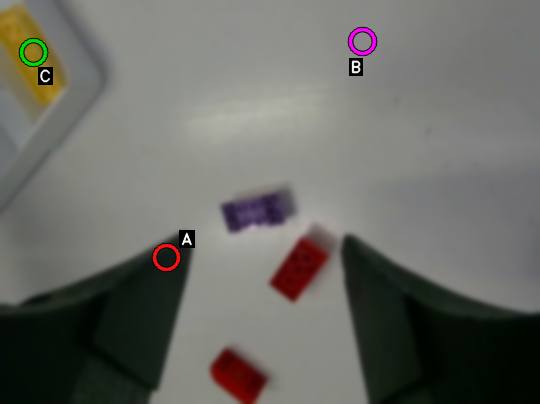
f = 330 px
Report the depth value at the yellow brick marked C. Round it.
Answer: 0.36 metres, roughly.
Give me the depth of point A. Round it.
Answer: Around 0.12 metres.
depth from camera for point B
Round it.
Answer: Somewhere near 0.27 metres.
